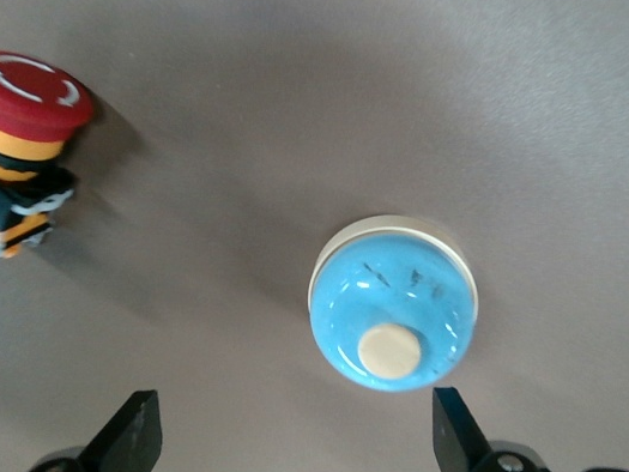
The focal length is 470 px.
(1) If this image had been mistakenly mirrored left-to-right, on which side of the red emergency button located at (11, 156) would the bell located at (392, 318) appear, left or right?
Solution: Left.
(2) If the camera turned toward the red emergency button located at (11, 156) and badly overshot, from which edge of the view would the red emergency button located at (11, 156) leave, right or left?
Solution: Right.
